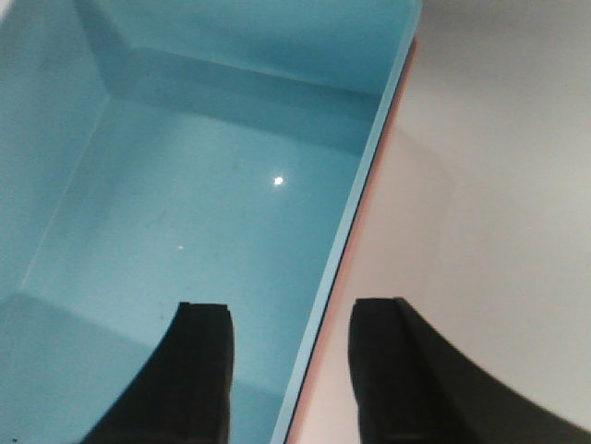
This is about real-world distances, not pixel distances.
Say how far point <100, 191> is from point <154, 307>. 102 millimeters
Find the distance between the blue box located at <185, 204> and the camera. 333 millimeters
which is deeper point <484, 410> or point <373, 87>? point <373, 87>
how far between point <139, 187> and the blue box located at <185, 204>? 40 millimeters
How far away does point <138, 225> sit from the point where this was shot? 334 millimeters
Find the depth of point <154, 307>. 312 millimeters
